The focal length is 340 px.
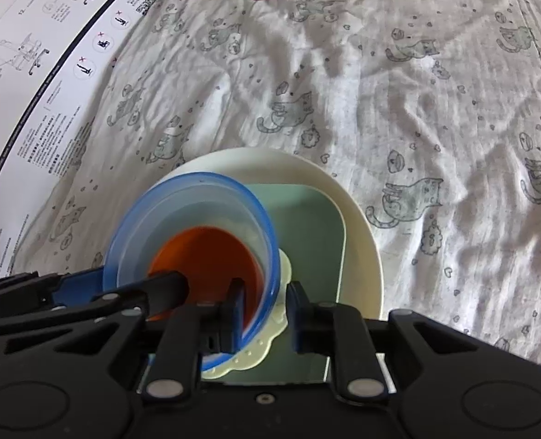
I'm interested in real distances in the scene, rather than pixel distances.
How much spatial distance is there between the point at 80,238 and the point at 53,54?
0.888ft

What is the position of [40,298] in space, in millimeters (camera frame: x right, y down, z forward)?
(-131, 47, 160)

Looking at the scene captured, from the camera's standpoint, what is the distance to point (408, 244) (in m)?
0.184

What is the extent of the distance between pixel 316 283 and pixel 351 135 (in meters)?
0.102

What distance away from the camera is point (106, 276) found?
16.4cm

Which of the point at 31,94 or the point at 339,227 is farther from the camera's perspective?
the point at 31,94

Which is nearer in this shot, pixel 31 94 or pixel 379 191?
pixel 379 191

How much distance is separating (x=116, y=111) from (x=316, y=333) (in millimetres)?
330

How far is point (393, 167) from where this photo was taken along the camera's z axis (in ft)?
0.663

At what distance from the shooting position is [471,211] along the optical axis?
17.7 cm

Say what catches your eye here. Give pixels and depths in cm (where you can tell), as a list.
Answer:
- round white plate (362,234): 17.4 cm
- small scalloped cream plate (256,350)
- orange bowl (205,261): 15.5 cm
- pale green square plate (311,234): 19.0 cm

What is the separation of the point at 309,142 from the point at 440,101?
3.89 inches

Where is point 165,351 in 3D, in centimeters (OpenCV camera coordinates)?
(-2.3, 2.9, 6.9)

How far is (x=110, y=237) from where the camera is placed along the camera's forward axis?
0.265m

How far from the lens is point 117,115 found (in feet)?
1.073

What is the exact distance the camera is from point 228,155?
8.91 inches

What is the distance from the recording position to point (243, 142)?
24.5cm

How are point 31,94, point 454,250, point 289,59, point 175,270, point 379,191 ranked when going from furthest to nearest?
point 31,94
point 289,59
point 379,191
point 454,250
point 175,270
